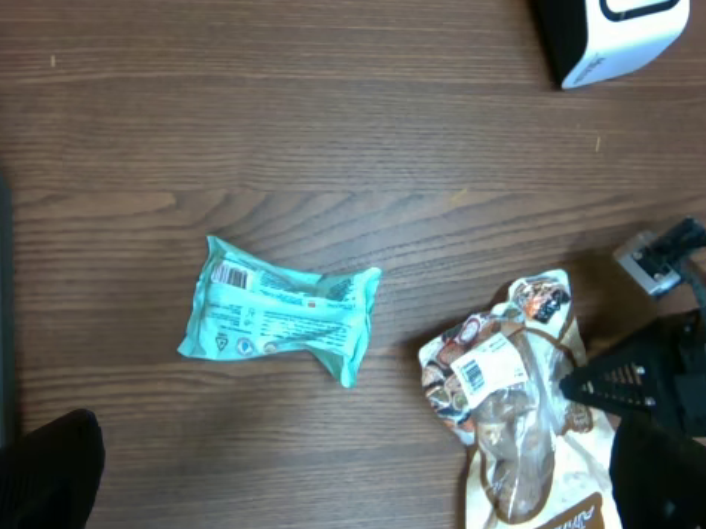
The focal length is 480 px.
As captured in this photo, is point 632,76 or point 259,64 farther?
point 632,76

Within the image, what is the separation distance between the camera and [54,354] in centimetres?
32.9

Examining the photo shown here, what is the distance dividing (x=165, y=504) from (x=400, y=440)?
173 mm

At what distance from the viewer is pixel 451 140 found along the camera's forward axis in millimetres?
389

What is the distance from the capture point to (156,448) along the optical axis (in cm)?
33.5

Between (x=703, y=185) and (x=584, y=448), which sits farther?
(x=703, y=185)

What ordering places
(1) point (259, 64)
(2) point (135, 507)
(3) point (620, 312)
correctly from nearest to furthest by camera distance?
(2) point (135, 507)
(1) point (259, 64)
(3) point (620, 312)

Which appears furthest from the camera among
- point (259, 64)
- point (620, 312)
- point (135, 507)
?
point (620, 312)

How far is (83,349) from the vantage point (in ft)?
1.091

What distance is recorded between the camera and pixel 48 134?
0.340m

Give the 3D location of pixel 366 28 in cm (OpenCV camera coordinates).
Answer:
(1.1, -18.8, 38.5)

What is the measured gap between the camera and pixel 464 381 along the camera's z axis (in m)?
0.344

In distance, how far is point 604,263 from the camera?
40.2cm

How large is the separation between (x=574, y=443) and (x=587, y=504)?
53 mm

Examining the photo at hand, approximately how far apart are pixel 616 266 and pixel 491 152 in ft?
0.470

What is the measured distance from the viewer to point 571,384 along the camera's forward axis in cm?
35.7

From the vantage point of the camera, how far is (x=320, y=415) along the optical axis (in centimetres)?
35.5

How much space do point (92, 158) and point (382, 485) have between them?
0.319m

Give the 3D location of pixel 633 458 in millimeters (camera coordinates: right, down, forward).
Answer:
(49, 34, 84)

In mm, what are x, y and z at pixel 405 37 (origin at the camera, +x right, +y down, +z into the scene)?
(42, -183, 390)

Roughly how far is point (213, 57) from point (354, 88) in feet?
0.359

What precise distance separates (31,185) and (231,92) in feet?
0.509

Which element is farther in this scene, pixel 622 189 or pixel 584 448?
pixel 622 189
